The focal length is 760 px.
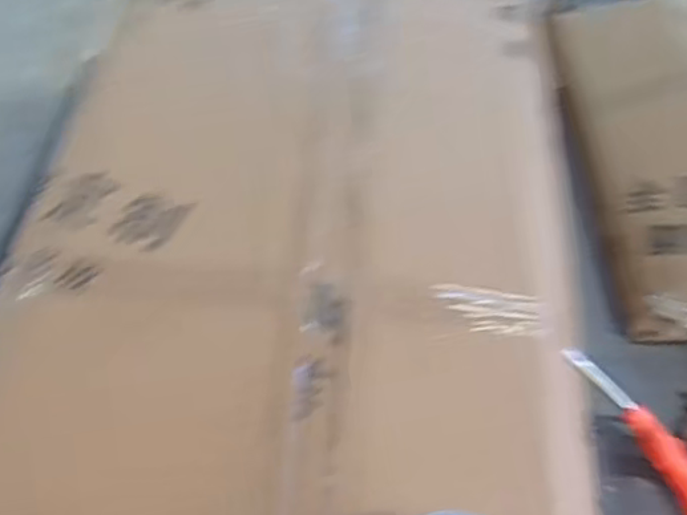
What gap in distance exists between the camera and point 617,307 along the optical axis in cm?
93.5

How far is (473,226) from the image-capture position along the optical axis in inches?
25.97

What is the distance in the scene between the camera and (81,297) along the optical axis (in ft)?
1.847

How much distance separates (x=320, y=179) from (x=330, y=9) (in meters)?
0.303

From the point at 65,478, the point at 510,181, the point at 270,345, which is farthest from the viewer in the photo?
the point at 510,181

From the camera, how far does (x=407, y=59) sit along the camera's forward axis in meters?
0.812

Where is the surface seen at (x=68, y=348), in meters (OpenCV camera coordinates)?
(-0.201, 0.066, 0.533)

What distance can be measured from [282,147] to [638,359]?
47.0 cm

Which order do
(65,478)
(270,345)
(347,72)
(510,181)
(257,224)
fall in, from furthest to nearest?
(347,72) → (510,181) → (257,224) → (270,345) → (65,478)

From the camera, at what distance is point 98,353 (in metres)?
0.538

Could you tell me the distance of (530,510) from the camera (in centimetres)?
47.8

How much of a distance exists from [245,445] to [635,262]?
22.88 inches

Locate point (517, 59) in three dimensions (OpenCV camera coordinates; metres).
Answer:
(0.182, -0.210, 0.858)

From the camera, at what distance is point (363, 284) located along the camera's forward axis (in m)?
0.600

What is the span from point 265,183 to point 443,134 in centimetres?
18.3

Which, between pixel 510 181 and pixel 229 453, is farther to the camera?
pixel 510 181

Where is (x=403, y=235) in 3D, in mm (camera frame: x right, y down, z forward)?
(47, -16, 641)

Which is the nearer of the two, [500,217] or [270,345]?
[270,345]

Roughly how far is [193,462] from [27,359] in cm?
13.9

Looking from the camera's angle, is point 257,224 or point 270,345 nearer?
point 270,345

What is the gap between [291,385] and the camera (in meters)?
0.526

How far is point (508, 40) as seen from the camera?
2.866 ft

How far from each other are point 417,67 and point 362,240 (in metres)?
0.257
